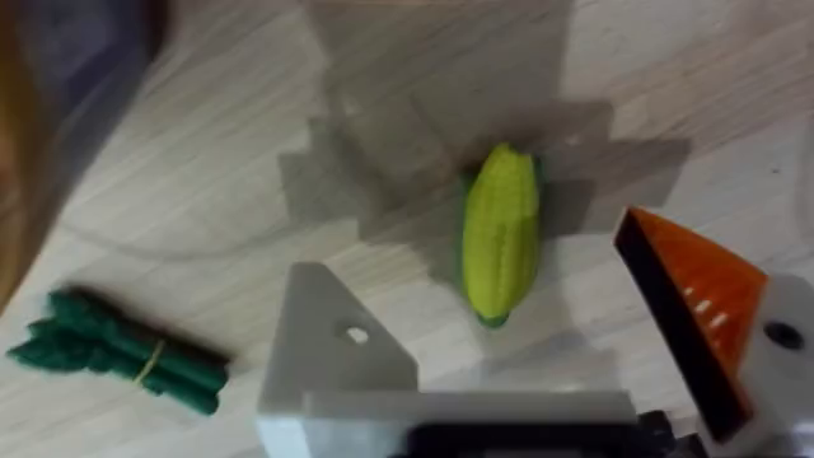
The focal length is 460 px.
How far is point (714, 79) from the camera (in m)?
0.190
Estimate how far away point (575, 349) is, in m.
0.261
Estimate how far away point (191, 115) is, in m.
0.177
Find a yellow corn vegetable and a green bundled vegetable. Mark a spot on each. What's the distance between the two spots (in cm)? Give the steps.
Yellow corn vegetable: at (500, 234), depth ≈ 18.6 cm
Green bundled vegetable: at (121, 356), depth ≈ 22.0 cm
Offset across the image ≈ 18.3 cm
Depth offset = 22.0 − 18.6 = 3.4 cm
Straight-line distance = √(offset across the image² + depth offset²) = √(18.3² + 3.4²) = 18.6 cm
